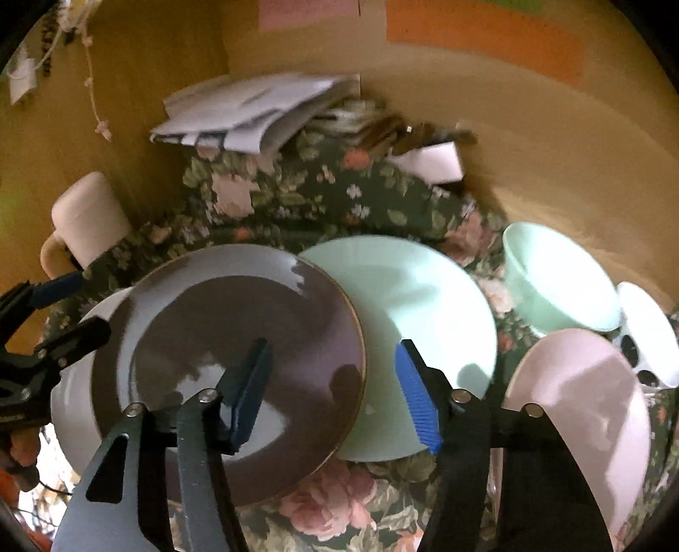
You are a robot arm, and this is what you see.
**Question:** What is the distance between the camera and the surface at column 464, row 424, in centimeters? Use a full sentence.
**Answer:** In camera coordinates, the surface at column 464, row 424 has a depth of 6.1 centimetres.

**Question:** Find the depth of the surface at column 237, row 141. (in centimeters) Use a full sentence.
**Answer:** The surface at column 237, row 141 lies at roughly 16.8 centimetres from the camera.

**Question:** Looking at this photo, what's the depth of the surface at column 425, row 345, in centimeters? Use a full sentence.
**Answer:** The z-distance from the camera to the surface at column 425, row 345 is 17.9 centimetres.

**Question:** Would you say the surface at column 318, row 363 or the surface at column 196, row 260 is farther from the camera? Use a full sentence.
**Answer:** Comparing how far the surface at column 318, row 363 and the surface at column 196, row 260 are from the camera, the farther is the surface at column 196, row 260.

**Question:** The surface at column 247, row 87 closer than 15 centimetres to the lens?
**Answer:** No

